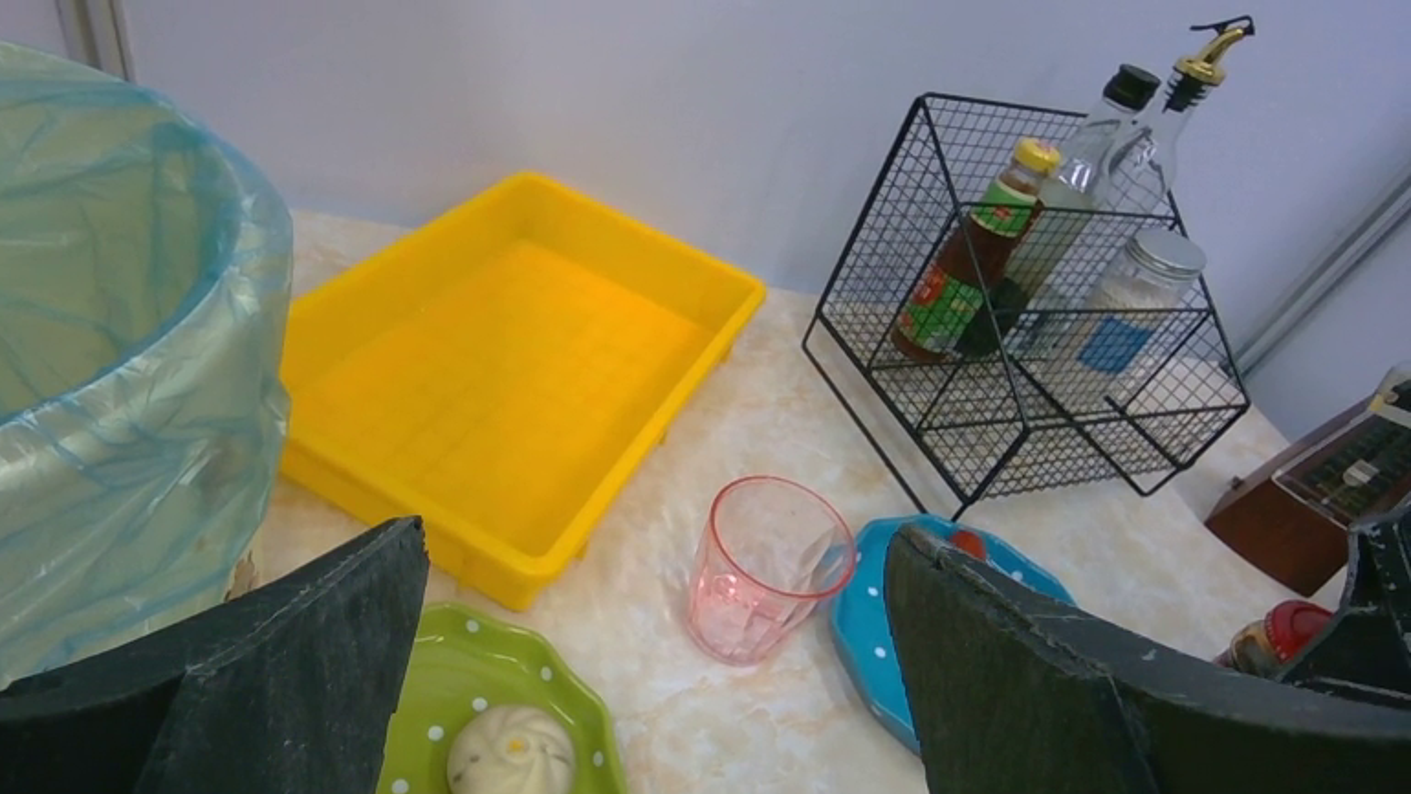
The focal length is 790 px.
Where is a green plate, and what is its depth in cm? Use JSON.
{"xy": [486, 664], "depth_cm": 42.0}
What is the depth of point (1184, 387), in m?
0.858
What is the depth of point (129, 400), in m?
0.199
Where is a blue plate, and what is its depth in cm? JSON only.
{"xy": [864, 637], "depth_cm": 49.4}
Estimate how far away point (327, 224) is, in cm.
69.0
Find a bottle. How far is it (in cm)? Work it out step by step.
Pixel: (944, 303)
Endpoints: (907, 356), (1047, 147)
Apparent span = √((1047 − 907)² + (356 − 147)²) = 252 px
Real span ≈ 19.1 cm
Distance from the camera = focal length × real span / apparent span = 790 × 19.1 / 252 = 59.9 cm
